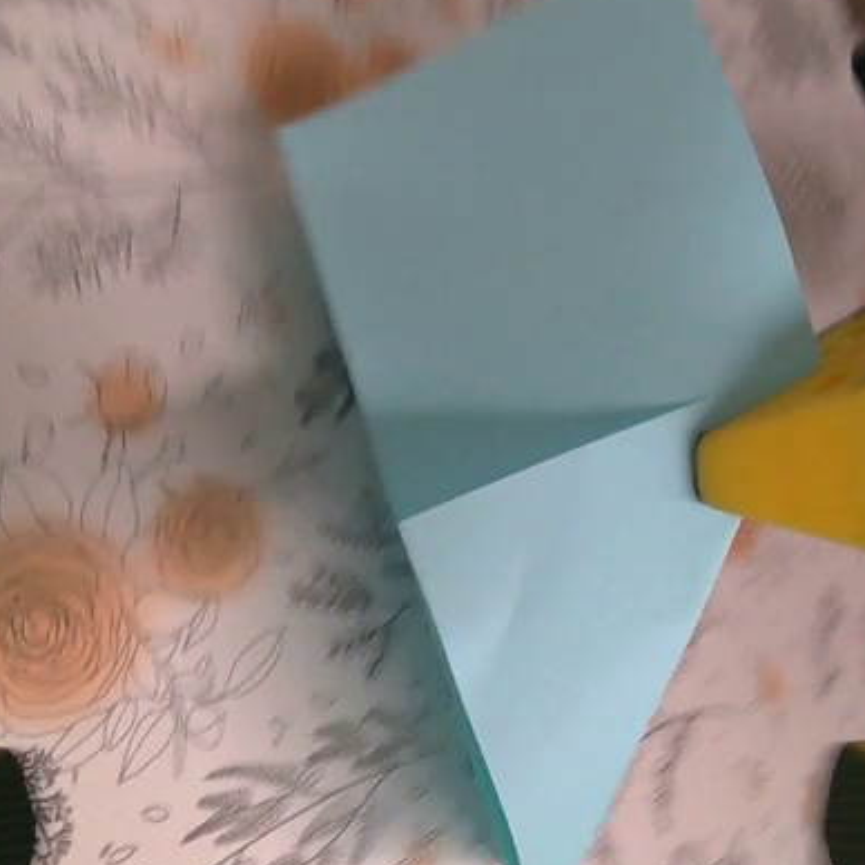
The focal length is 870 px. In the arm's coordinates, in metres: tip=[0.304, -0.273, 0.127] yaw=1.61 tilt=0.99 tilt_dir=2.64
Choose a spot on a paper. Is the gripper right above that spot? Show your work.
Paper: at (558, 355)
Going straight down, the gripper lands at: (88, 787)
Gap right in the picture ≈ 0.062 m
Gap up in the picture ≈ 0.084 m
Picture right, in the arm's axes = (cos(yaw), sin(yaw)) = (cos(1.61), sin(1.61)) = (-0.039, 0.999)
Picture up, in the arm's axes = (-sin(yaw), cos(yaw)) = (-0.999, -0.039)
Move = gap right · picture right + gap up · picture up = 0.062 · (-0.039, 0.999) + 0.084 · (-0.999, -0.039) = (-0.086, 0.059) m
Target = tip + move = (0.304, -0.273) + (-0.086, 0.059) = (0.218, -0.214) m
Length of the move = √((-0.086)² + 0.059²) = 0.104 m
Lined up (within 0.02 m)? 0.104 ≥ 0.02, so no
